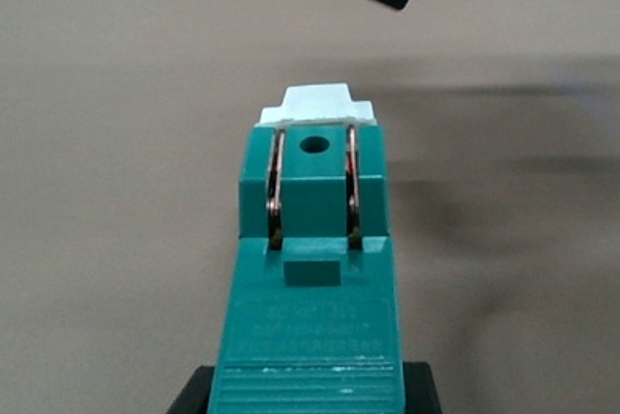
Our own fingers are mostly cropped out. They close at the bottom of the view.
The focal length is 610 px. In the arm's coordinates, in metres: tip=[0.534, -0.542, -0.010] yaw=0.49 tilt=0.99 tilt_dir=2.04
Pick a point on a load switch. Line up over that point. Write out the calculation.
Load switch: at (310, 303)
Spot straight below the gripper: (312, 398)
Gap right in the image ≈ 0.000 m
Gap up in the image ≈ 0.004 m
Image right, in the arm's axes = (cos(yaw), sin(yaw)) = (cos(0.49), sin(0.49)) = (0.882, 0.471)
Image up, in the arm's axes = (-sin(yaw), cos(yaw)) = (-0.471, 0.882)
Move = gap right × image right + gap up × image up = 0.000 × (0.882, 0.471) + 0.004 × (-0.471, 0.882) = (-0.002, 0.004) m
Goal = tip + move = (0.534, -0.542) + (-0.002, 0.004) = (0.532, -0.538) m
Length of the move = √((-0.002)² + 0.004²) = 0.004 m
Already lined up (within 0.02 m)? 0.004 < 0.02, so yes
